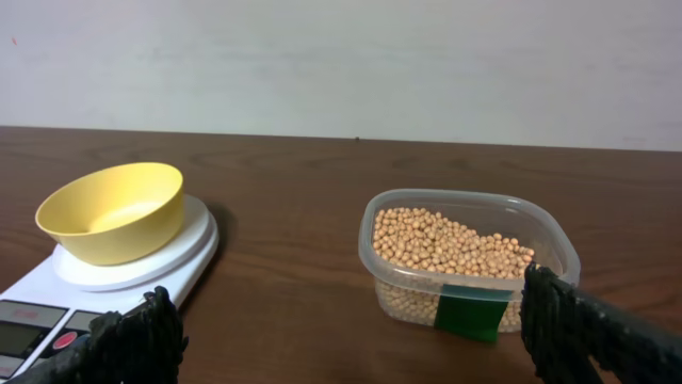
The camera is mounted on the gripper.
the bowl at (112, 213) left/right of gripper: Left.
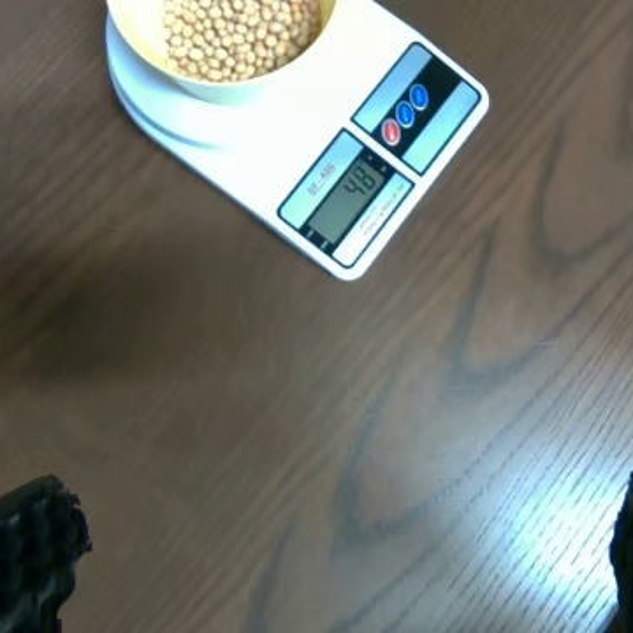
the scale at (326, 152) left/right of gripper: Left.
